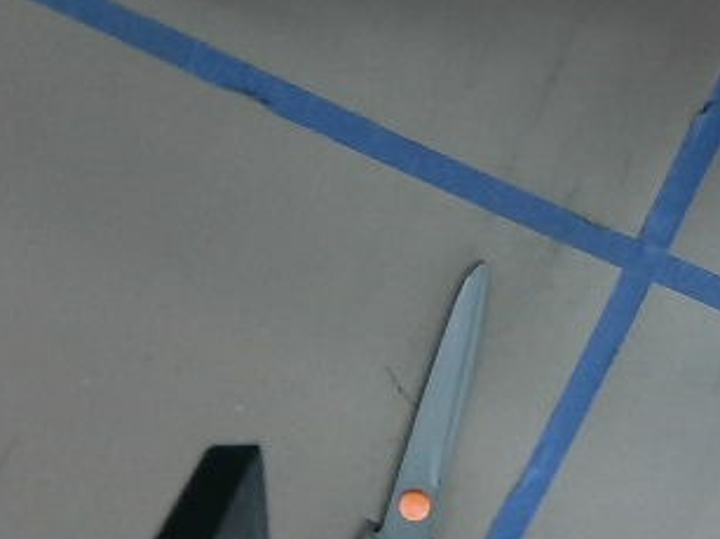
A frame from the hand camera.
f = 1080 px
From the lens, pixel (620,240) is about 0.325 m away.
The actual distance between pixel (294,256) and pixel (378,430) is close to 0.061 m.
The z-distance from the camera to pixel (378,430) is 0.346 m.
The estimated depth of pixel (294,256) from the camera is 0.334 m.
